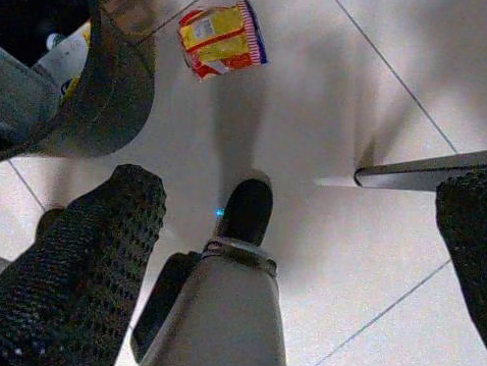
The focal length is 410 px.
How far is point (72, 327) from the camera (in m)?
0.06
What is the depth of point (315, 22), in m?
0.61
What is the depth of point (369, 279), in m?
0.60
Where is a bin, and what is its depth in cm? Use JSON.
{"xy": [100, 85], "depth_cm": 41.3}
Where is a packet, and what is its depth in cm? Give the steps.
Position in the image: (221, 37)
Edge pixels: (183, 48), (259, 29)
Size in pixels = sqrt((259 - 183)^2 + (48 - 29)^2) = 78 px
Physical size: about 11.3 cm
Depth = focal length * physical size / size in pixels = 410 * 11.3 / 78 = 59.4 cm
